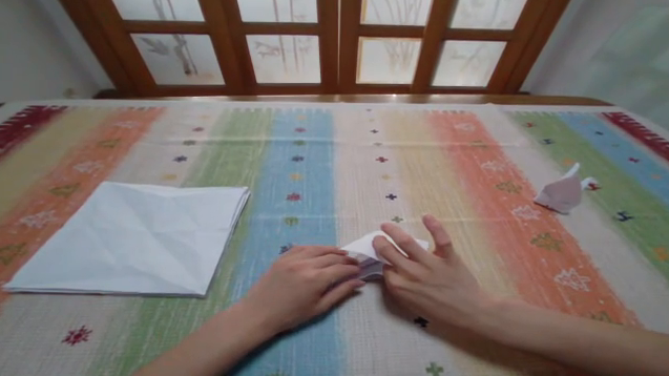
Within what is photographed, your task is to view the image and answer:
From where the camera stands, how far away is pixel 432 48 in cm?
204.0

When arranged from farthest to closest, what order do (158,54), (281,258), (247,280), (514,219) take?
(158,54) > (514,219) > (247,280) > (281,258)

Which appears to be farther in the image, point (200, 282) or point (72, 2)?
point (72, 2)

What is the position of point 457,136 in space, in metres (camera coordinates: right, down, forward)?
(0.244, -0.132, 0.648)

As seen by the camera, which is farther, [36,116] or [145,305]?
[36,116]

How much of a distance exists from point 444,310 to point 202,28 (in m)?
2.21

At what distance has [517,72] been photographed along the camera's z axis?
2191mm

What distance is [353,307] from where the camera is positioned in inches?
13.49

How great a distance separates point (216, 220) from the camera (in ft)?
1.41

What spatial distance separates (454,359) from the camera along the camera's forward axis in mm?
294

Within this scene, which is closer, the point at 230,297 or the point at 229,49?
the point at 230,297

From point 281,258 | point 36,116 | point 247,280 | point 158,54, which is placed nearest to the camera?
point 281,258

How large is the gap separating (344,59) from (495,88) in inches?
42.96

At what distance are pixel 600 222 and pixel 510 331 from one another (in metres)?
0.33

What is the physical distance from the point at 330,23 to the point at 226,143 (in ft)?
5.50

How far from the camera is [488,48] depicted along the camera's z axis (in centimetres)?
207.2

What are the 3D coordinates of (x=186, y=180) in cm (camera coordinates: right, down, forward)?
(-22.8, -1.2, 52.6)

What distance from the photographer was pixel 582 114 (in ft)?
2.47

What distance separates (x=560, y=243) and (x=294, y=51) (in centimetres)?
203.7

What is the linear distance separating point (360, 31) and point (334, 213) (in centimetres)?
190.9

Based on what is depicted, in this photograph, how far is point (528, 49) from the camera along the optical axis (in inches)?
80.22

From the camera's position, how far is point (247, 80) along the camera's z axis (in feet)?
7.16

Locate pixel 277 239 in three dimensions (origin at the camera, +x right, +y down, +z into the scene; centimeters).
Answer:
(-7.3, 9.1, 42.4)
